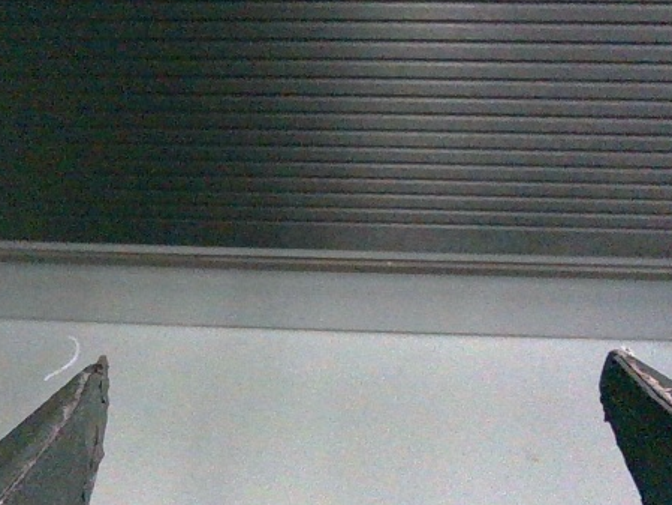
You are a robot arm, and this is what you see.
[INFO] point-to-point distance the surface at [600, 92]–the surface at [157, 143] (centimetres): 56.7
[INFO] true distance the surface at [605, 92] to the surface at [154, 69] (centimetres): 55.9
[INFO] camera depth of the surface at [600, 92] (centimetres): 75.7
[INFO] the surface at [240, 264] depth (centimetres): 88.5
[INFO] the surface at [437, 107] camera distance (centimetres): 76.6
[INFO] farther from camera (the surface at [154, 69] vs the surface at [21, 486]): surface at [154, 69]
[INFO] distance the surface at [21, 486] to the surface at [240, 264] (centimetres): 82.0
